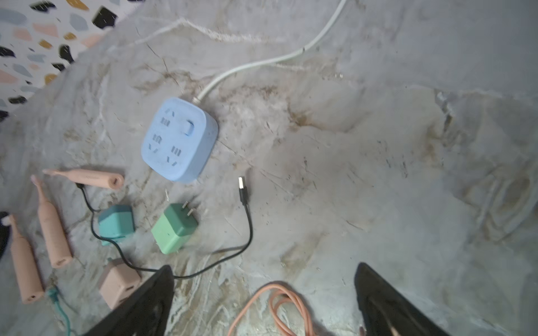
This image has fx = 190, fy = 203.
### Looking at the image, how far left or right of the fingertips is the teal charger? Give it in millimeters. Answer in a sentence.
The lateral move that lines the hand up with the teal charger is 214 mm to the left.

### How far sideways, vertically and forward or back is the thin white connector at column 271, row 61 from the tool tip? Give it in millimeters. Answer in a sentence.
The displacement from the fingertips to the thin white connector at column 271, row 61 in the end-effector frame is 7 mm to the right, 94 mm up and 219 mm forward.

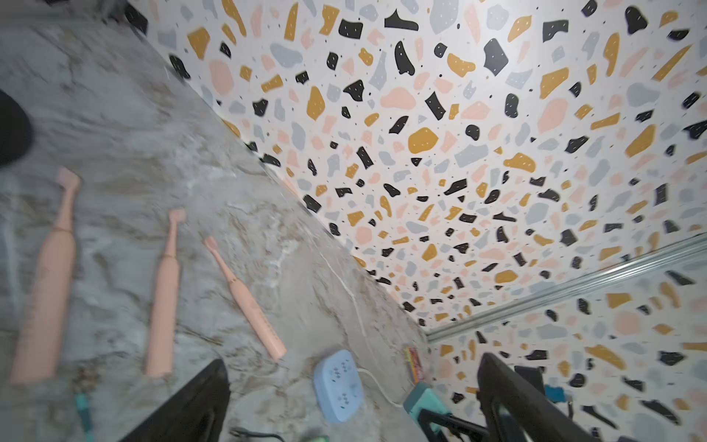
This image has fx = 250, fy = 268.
### Looking at the image, how far left or right of the fingertips is the pink toothbrush at column 244, row 298? Give it in millimeters. Answer in a sentence.
The lateral move that lines the hand up with the pink toothbrush at column 244, row 298 is 163 mm to the left.

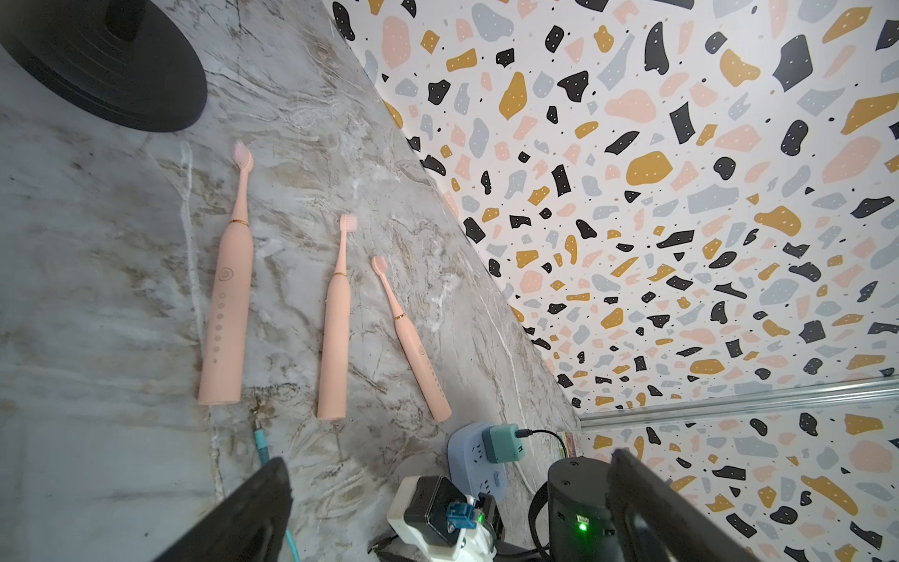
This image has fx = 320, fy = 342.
### Looking at the image, how far left or right of the fingertips is the green charger plug? Give it in millimeters. Answer in a sentence.
The lateral move that lines the hand up with the green charger plug is 79 mm to the right.

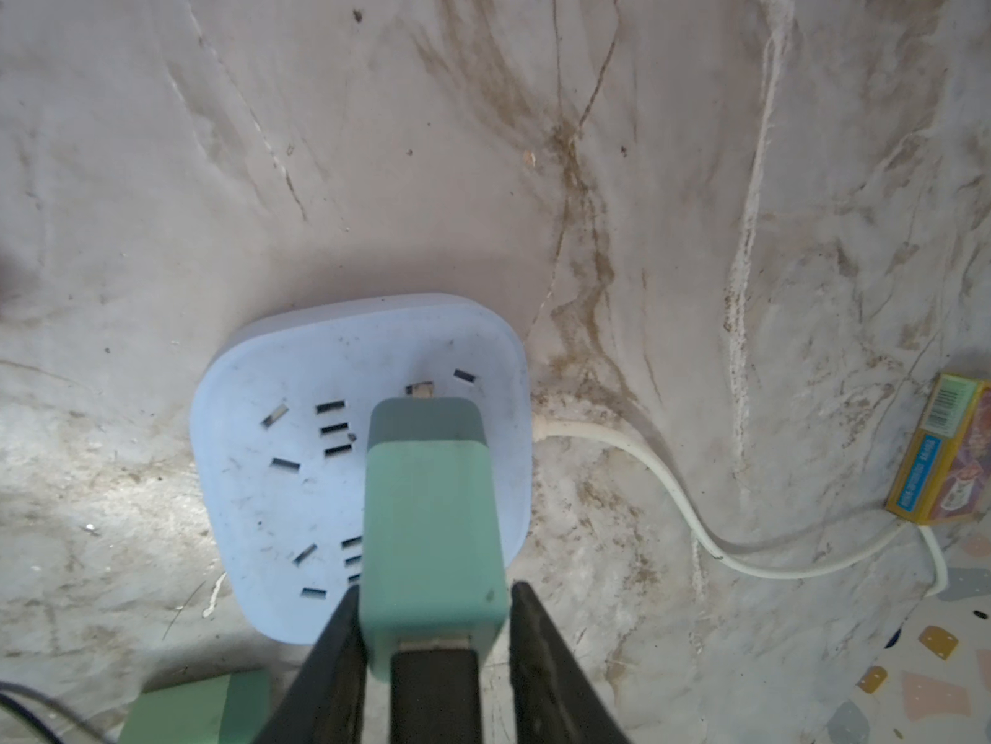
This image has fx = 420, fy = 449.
### Looking at the image, how far left or right of the fingertips is the teal charger block at column 432, row 577? Give it in millimeters. Answer in a sentence.
The lateral move that lines the hand up with the teal charger block at column 432, row 577 is 2 mm to the left.

